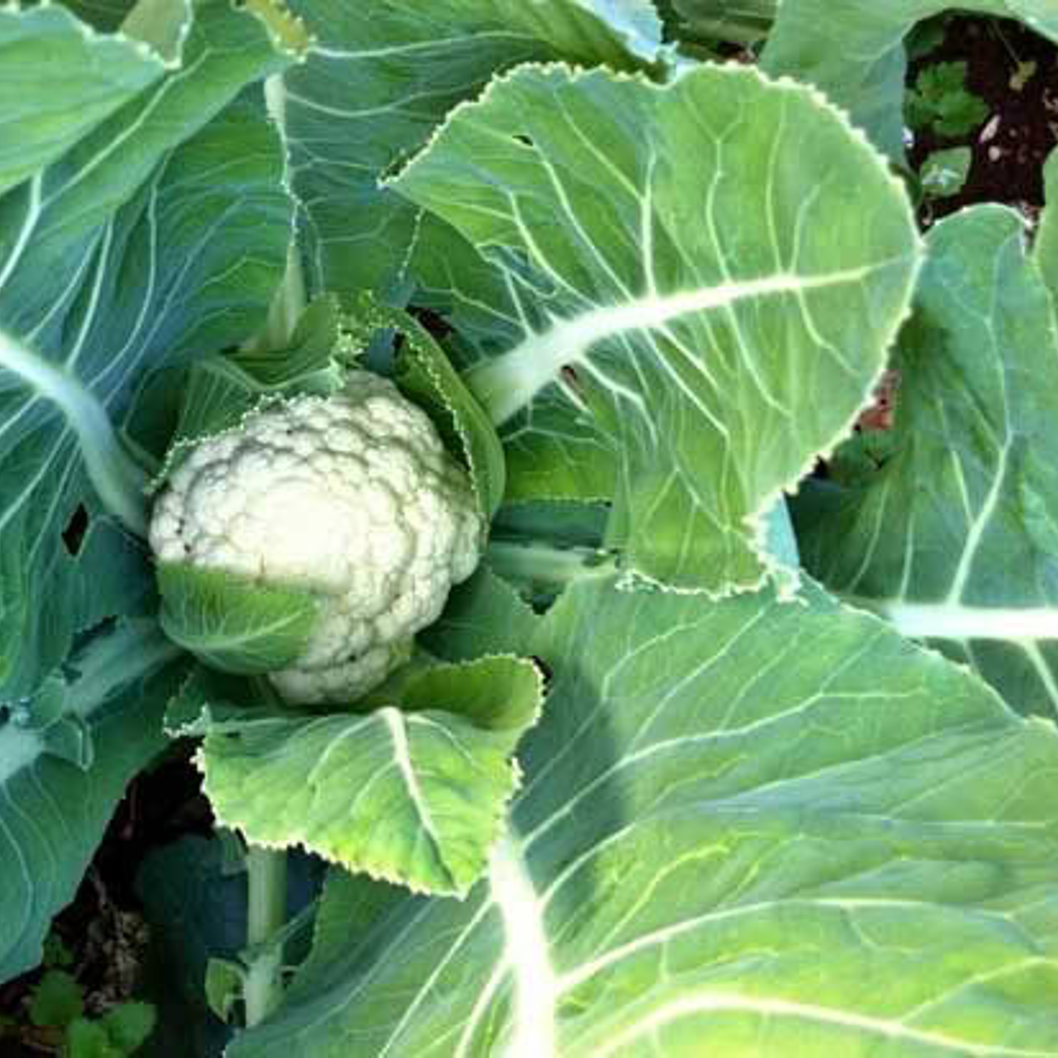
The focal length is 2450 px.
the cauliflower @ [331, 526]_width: 13.1 cm
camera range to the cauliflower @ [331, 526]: 102.6 cm
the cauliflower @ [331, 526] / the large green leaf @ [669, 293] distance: 18.5 cm
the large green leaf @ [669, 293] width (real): 19.6 cm
